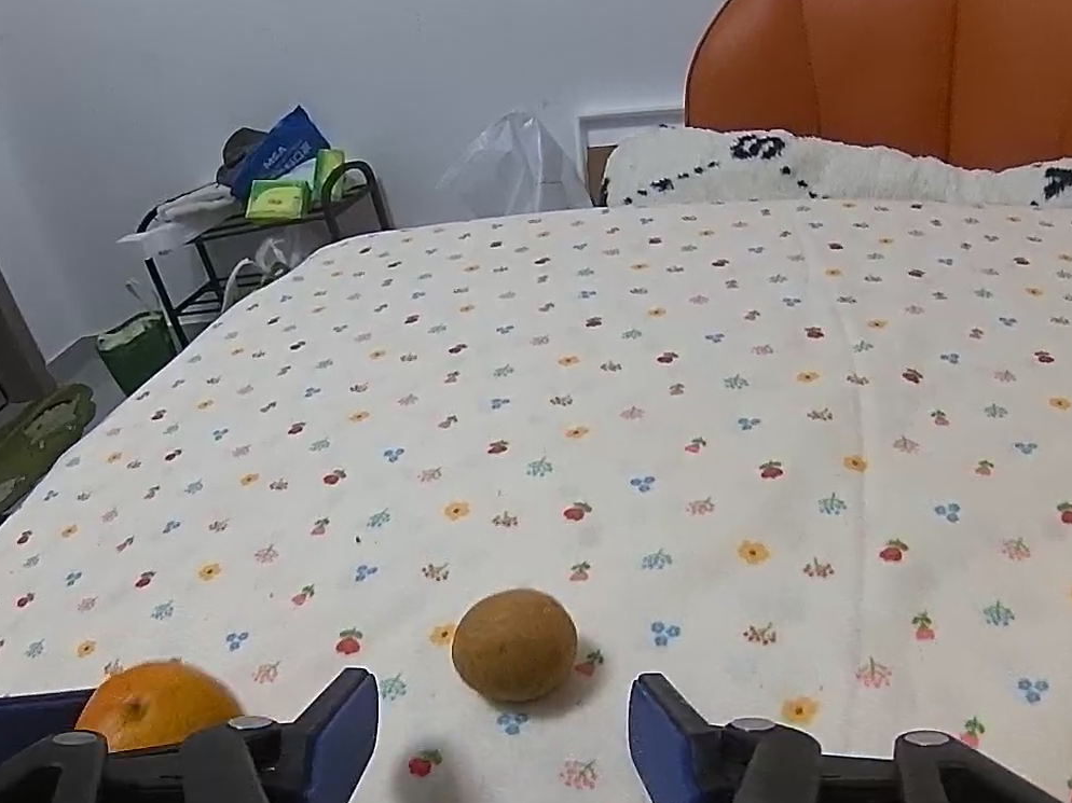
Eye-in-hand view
the brown kiwi-like fruit, width
It's about 29 millimetres across.

depth of the brown kiwi-like fruit
172 millimetres.

